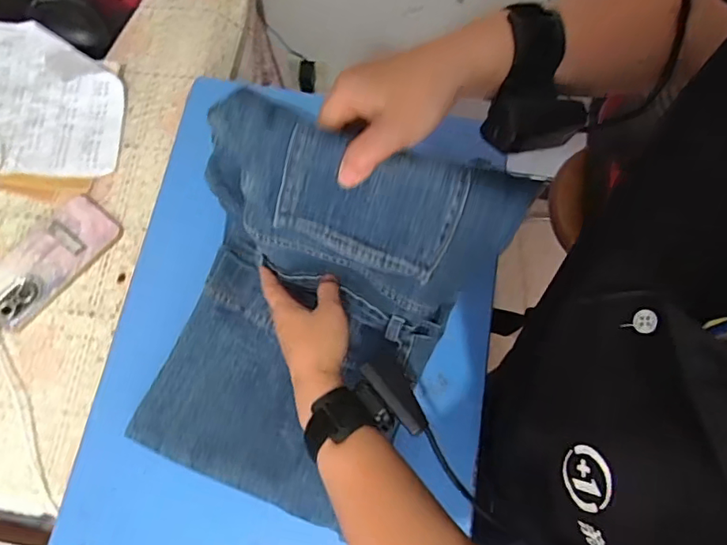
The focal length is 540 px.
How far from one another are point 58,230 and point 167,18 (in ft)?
1.083

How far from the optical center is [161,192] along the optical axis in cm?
66.8

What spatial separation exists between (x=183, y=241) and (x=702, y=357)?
0.572 meters

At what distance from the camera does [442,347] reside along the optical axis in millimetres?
565

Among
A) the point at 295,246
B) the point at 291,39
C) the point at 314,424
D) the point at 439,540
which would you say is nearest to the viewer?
the point at 439,540

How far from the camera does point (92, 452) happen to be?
1.847ft

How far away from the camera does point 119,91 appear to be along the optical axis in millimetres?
674

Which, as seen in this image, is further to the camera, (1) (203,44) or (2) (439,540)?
(1) (203,44)

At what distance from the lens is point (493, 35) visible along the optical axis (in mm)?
346

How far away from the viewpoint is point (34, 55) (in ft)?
2.259

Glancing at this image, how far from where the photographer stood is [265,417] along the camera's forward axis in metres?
0.529

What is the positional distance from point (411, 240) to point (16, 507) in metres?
0.493

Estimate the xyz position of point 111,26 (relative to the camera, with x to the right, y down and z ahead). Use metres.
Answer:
(-0.345, -0.336, 0.748)

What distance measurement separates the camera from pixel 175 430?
51.5 cm

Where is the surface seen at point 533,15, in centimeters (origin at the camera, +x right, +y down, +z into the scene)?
(10.8, -16.3, 35.1)

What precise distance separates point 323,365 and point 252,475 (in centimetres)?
16.5

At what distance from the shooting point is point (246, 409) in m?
0.531

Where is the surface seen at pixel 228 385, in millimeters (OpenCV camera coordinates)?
(-134, 113, 537)

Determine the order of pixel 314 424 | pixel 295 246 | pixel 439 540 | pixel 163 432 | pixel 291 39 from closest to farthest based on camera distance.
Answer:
pixel 439 540 → pixel 314 424 → pixel 295 246 → pixel 163 432 → pixel 291 39

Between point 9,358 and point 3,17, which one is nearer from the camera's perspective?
point 9,358

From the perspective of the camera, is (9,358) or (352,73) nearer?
(352,73)

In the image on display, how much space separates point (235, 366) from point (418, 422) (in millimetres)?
217

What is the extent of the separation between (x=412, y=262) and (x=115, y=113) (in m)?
0.460
